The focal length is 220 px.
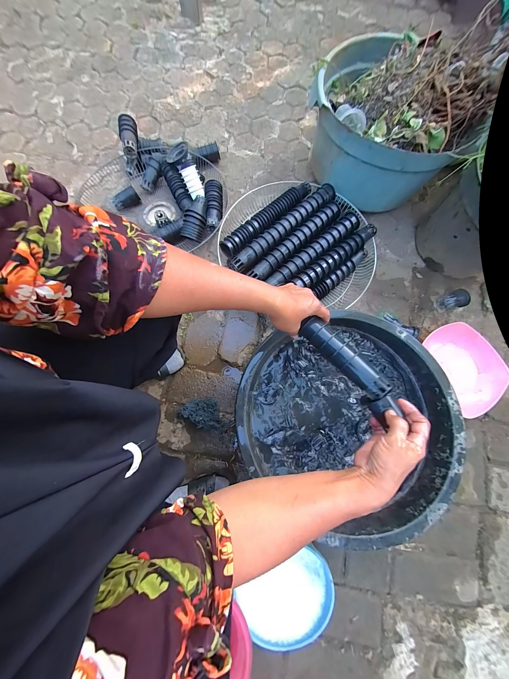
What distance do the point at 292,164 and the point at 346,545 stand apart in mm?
1015

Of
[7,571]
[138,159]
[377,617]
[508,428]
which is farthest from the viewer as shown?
[138,159]

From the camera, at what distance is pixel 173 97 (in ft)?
2.574

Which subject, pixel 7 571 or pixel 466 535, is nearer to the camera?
pixel 7 571

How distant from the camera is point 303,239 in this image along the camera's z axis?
58.8 cm

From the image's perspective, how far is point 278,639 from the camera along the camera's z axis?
0.429 metres

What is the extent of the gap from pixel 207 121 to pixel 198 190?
35.4 centimetres

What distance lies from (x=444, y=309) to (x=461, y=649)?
2.739ft

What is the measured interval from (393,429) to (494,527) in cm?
59.5

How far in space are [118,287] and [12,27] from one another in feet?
5.130

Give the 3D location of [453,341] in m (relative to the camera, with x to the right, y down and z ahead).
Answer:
(0.559, 0.007, 0.616)

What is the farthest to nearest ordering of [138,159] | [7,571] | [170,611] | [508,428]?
[138,159] → [508,428] → [170,611] → [7,571]

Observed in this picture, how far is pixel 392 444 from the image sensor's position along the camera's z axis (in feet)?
0.900

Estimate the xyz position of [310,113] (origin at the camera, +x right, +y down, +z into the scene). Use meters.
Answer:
(0.201, -0.809, 0.784)

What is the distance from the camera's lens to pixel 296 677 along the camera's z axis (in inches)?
19.79

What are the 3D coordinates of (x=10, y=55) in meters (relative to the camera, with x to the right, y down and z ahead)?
(-0.921, -1.069, 0.825)

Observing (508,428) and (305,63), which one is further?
(305,63)

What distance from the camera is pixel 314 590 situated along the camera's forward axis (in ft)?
1.490

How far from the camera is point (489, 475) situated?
0.568 metres

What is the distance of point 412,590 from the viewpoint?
0.524 metres

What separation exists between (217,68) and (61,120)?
603mm

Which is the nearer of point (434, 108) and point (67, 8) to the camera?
point (434, 108)

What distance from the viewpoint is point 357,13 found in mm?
918
